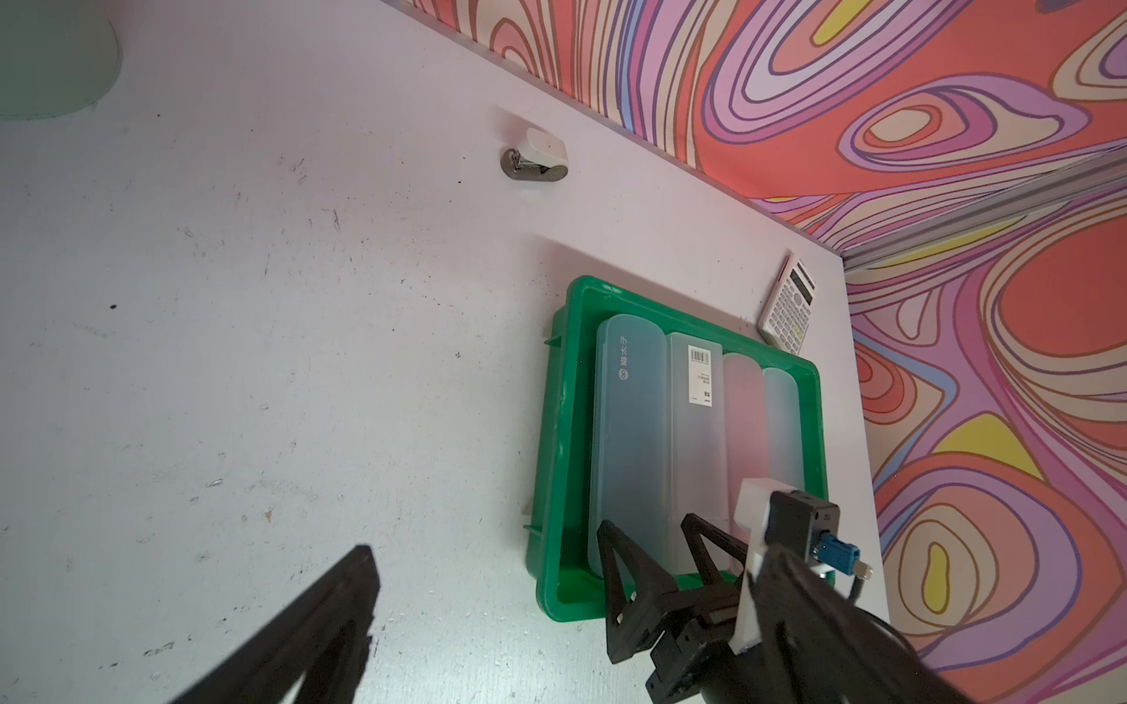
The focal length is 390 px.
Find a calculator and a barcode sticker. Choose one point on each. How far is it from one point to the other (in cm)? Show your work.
Calculator: at (784, 321), depth ≈ 57.5 cm
Barcode sticker: at (698, 355), depth ≈ 42.2 cm
Offset in the image plane ≈ 18.3 cm
Depth offset = 57.5 - 42.2 = 15.3 cm
Total distance = √(offset in the image plane² + depth offset²) = √(18.3² + 15.3²) = 23.9 cm
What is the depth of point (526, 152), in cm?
36.4
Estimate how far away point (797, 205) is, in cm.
65.5
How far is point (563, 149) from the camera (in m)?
0.391
